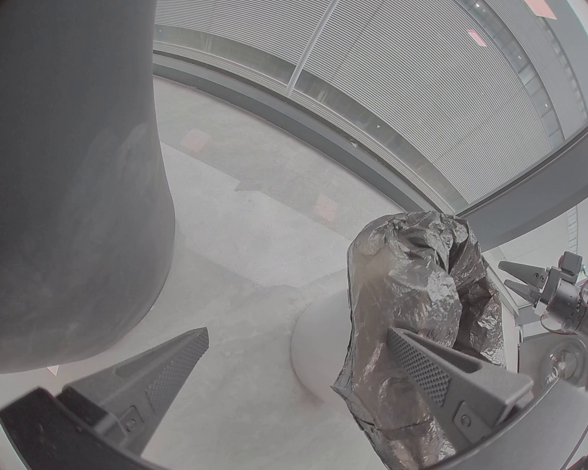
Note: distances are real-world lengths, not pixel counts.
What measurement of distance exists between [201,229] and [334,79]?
0.485m

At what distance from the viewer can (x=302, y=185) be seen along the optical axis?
0.417 metres

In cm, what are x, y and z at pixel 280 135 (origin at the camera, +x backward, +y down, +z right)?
(-45.8, -26.0, -3.5)

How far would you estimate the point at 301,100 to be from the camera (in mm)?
469

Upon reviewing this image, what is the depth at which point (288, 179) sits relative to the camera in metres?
0.407

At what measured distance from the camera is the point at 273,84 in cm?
45.0

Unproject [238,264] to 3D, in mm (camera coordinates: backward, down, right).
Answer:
(-299, 48, -91)

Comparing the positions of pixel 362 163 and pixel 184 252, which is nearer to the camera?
pixel 184 252

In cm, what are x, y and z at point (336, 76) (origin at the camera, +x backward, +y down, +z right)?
(-39.3, -41.1, 10.8)

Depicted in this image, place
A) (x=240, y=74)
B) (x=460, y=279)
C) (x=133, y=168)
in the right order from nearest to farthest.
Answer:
(x=133, y=168)
(x=460, y=279)
(x=240, y=74)

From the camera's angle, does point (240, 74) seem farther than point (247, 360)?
Yes

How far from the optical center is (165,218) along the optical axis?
18.6cm

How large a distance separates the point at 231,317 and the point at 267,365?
9.8 centimetres

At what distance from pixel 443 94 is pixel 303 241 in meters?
0.518

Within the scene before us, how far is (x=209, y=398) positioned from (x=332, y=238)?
36.3 centimetres

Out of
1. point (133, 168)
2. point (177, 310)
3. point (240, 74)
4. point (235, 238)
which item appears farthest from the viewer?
point (240, 74)

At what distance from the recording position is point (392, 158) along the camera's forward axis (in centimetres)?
52.2

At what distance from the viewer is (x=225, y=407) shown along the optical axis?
210mm

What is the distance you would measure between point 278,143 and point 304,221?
0.725ft

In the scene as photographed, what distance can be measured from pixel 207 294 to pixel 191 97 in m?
0.500

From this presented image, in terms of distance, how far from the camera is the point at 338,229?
0.410 m

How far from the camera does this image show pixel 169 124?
34.2 cm

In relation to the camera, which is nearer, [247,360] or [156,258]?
[156,258]
